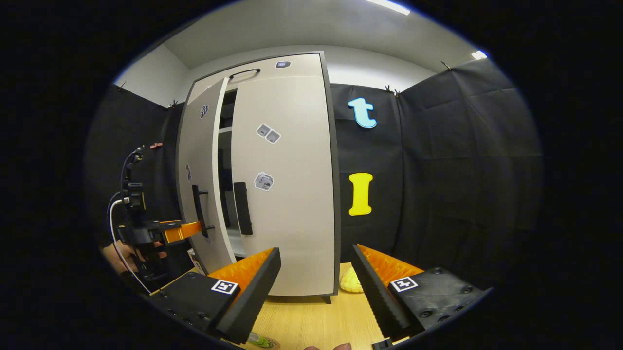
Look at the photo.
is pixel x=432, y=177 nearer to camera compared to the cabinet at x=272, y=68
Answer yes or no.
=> no
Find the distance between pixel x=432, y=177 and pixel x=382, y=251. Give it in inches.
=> 30.2 inches
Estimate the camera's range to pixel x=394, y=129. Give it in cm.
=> 101.8 centimeters
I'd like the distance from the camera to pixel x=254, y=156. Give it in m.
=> 0.351 meters
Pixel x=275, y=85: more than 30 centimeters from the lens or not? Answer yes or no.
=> yes
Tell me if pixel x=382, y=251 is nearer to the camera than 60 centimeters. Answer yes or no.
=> no
